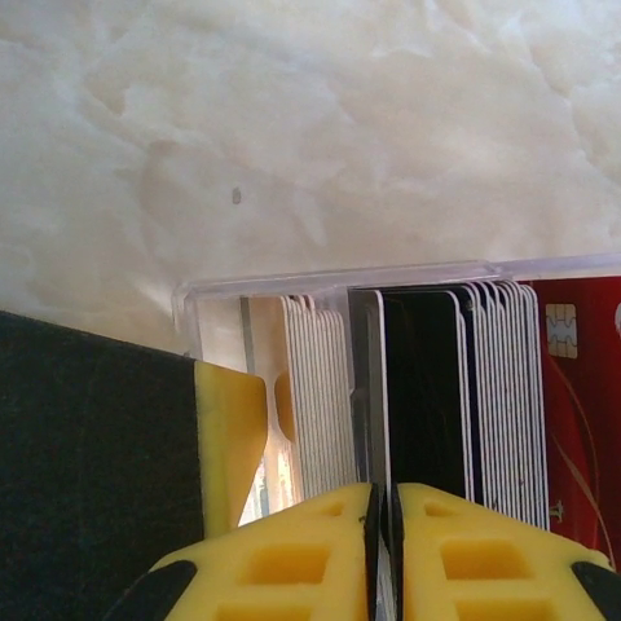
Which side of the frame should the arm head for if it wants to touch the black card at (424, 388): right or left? Right
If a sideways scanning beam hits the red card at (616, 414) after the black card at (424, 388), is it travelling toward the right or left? Right
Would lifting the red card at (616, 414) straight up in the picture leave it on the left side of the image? No
